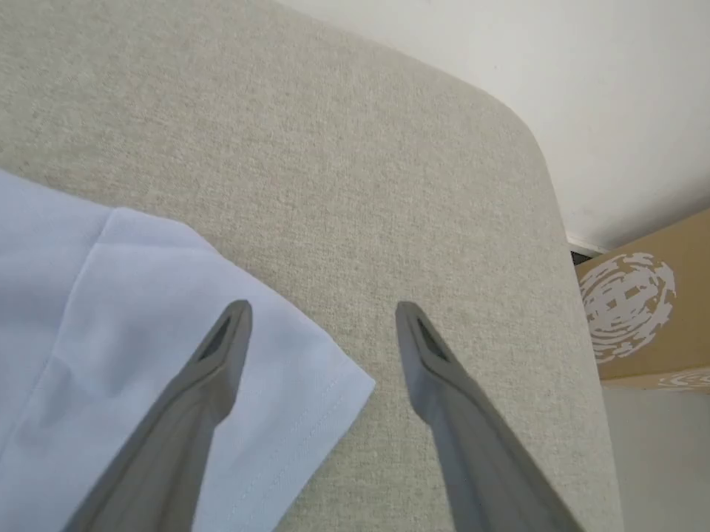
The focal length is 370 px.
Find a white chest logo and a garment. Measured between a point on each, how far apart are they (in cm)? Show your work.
White chest logo: pixel (627, 287), depth ≈ 65.7 cm
Garment: pixel (42, 298), depth ≈ 12.5 cm
Gap in the image plane ≈ 65.8 cm
Depth gap = 65.7 − 12.5 = 53.2 cm
Distance = √(gap in the image plane² + depth gap²) = √(65.8² + 53.2²) = 84.6 cm
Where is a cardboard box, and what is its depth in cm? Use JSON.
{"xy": [693, 292], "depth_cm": 56.0}
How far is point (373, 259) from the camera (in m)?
0.203
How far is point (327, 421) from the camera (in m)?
0.158
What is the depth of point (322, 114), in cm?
23.6
